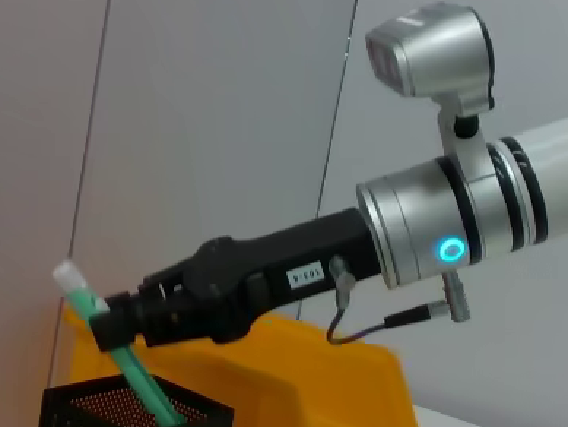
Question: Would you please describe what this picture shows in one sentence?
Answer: A robot arm with a black gripper holds a green, white-tipped stick-like object over a black mesh container, with a large orange-yellow object and a pale grey wall behind.

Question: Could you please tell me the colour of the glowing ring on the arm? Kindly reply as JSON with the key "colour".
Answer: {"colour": "cyan"}

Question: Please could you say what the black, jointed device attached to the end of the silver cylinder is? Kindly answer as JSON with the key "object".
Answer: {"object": "robot gripper"}

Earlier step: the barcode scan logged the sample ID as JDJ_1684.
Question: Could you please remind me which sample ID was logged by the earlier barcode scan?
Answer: The logged sample ID was JDJ_1684.

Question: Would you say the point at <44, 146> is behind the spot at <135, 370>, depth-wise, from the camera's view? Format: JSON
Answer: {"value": true}

